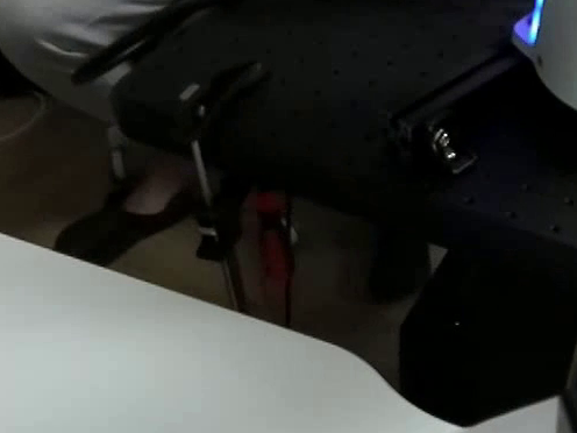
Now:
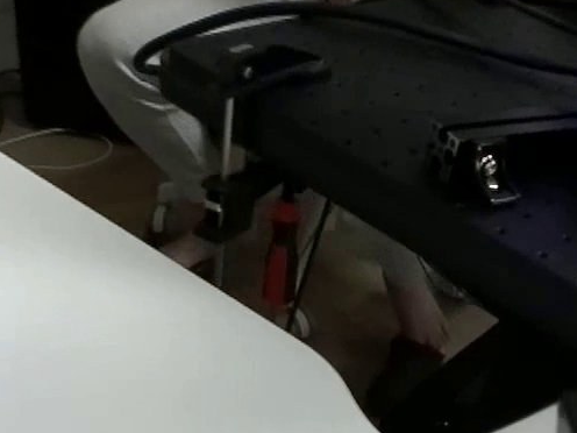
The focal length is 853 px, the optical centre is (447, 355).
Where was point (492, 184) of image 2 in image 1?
[450, 154]
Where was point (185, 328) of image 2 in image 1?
[228, 362]
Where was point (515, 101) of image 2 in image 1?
[445, 40]
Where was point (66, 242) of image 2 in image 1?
[99, 310]
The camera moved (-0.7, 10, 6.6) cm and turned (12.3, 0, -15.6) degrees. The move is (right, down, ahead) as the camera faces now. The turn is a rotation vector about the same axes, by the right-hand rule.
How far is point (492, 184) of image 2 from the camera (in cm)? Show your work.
In image 1: (450, 154)
Lens distortion: small
Corrected for the turn = (450, 154) rotated by (-12.3, 0, 15.6) degrees = (478, 346)
Disparity in y = 346 - 184 = 162 px
Pixels from centre = 346 - 355 = -9 px
Depth = (focal length * move down - pixels from centre * move ahead) / disparity = (853 * 10 - (-9) * 6.6) / 162 = (8530 - (-59.4)) / 162 = 8589.4 / 162 = 53.0 cm
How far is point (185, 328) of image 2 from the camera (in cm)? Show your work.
In image 1: (228, 362)
Lens distortion: small
Corrected for the turn = (228, 362) rotated by (-12.3, 0, 15.6) degrees = (205, 485)
Disparity in y = 485 - 328 = 157 px
Pixels from centre = 485 - 355 = 130 px
Depth = (focal length * move down - pixels from centre * move ahead) / disparity = (853 * 10 - 130 * 6.6) / 157 = (8530 - 858) / 157 = 7672 / 157 = 48.9 cm
